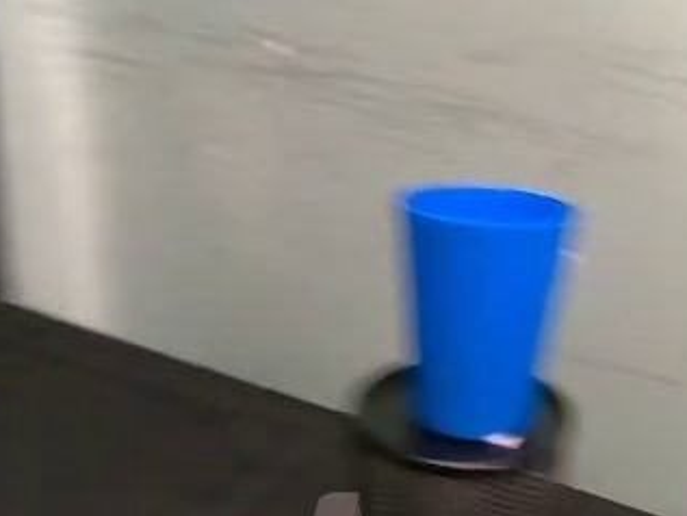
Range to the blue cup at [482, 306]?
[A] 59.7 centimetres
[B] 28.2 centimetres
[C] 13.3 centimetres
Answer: [B]
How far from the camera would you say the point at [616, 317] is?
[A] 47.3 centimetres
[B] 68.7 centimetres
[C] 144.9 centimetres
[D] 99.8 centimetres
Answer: [B]
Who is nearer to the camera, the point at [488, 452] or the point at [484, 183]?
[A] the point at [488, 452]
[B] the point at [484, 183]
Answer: [A]
